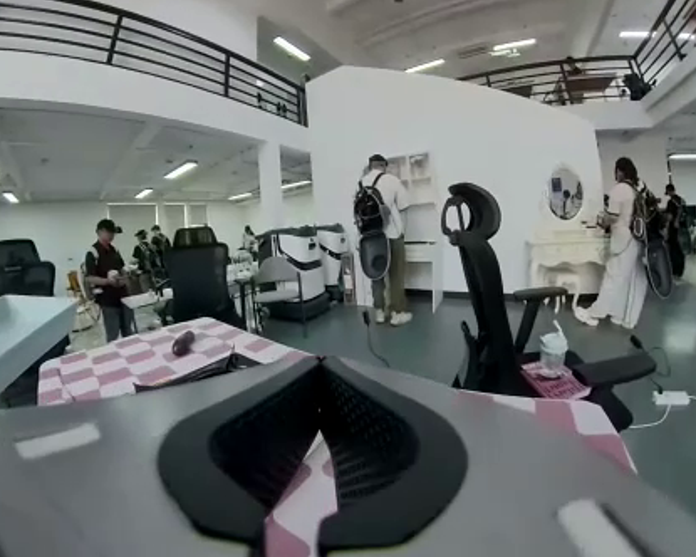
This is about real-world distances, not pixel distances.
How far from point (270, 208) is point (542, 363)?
335.5cm

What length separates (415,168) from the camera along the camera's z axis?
300.7 centimetres

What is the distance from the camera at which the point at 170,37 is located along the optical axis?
5.776 feet

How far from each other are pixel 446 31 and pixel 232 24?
206.11 inches

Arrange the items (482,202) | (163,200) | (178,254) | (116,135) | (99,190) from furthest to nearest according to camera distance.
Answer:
(163,200) → (99,190) → (116,135) → (178,254) → (482,202)

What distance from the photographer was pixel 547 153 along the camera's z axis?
2.317 m

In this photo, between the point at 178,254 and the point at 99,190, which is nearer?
the point at 178,254

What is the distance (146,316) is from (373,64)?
26.181 feet

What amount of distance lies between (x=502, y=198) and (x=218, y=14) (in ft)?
15.844

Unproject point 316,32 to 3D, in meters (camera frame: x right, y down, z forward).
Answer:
(-0.577, -5.216, 3.854)

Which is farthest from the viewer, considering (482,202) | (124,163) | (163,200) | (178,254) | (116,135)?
(163,200)

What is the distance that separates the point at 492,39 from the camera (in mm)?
4282

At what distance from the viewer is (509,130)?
2.438 m

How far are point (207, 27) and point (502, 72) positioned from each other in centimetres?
509.5

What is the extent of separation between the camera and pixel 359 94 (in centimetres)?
320.1

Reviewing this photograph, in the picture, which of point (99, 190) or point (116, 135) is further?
point (99, 190)

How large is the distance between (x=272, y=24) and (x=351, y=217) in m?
4.130

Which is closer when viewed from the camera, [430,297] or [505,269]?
[505,269]

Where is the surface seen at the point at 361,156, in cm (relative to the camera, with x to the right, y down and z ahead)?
(21.8, -175.9, 339.8)

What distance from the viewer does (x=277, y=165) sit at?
3.363 meters

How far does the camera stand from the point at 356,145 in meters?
3.396

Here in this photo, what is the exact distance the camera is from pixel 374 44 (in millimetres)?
5009

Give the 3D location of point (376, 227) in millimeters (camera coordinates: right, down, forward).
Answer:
(301, -527, 2577)
